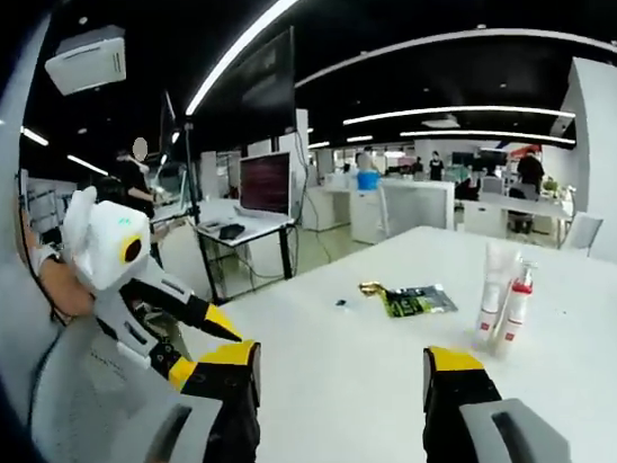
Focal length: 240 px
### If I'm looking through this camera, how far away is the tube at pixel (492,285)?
0.29 m

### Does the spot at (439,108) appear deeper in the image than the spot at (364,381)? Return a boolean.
True

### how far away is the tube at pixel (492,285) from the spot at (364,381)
0.25 m

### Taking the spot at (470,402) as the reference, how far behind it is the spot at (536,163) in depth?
2.43 m

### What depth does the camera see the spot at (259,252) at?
2.19 m

